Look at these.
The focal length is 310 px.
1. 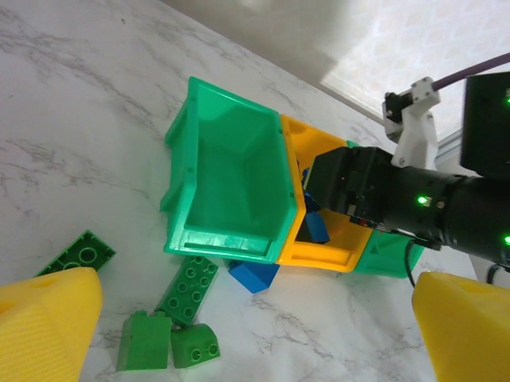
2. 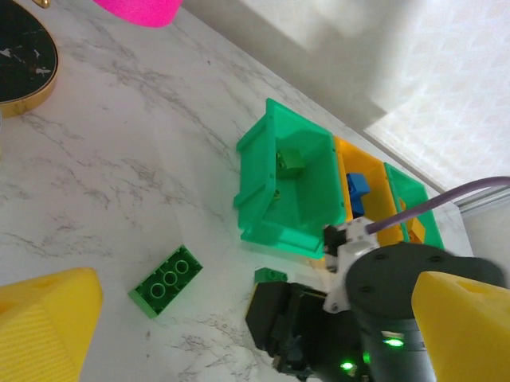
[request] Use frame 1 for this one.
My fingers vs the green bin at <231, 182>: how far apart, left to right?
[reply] 1.4 inches to the left
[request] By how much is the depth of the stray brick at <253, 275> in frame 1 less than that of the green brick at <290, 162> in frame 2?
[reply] 4.8 inches
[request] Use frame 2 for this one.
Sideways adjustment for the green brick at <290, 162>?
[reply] 1.8 inches to the right
